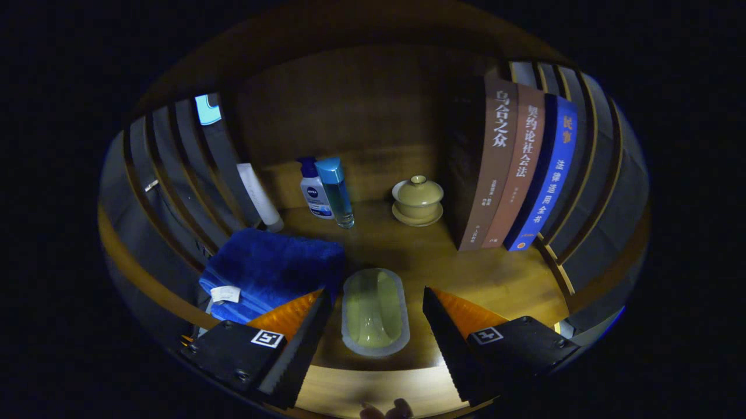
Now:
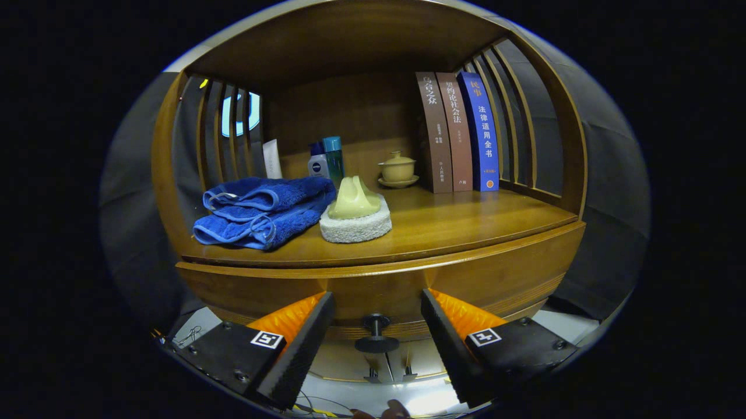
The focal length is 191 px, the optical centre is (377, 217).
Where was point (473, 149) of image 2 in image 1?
[522, 210]
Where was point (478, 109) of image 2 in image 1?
[556, 164]
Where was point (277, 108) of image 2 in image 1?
[247, 100]
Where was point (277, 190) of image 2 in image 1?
hidden
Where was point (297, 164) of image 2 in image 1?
[285, 176]
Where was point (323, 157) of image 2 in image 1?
[319, 182]
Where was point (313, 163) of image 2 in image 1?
[308, 187]
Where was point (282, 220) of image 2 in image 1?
hidden
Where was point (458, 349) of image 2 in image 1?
on the gripper
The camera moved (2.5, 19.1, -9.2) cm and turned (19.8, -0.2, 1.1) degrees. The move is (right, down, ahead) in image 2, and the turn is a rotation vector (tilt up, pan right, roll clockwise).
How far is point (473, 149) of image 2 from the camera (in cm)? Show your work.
Match in image 1: (522, 210)
Lens distortion: too large to triangulate
Estimated depth ≈ 28.4 cm
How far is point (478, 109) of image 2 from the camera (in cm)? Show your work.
Match in image 1: (556, 164)
Lens distortion: too large to triangulate
Estimated depth ≈ 24.2 cm
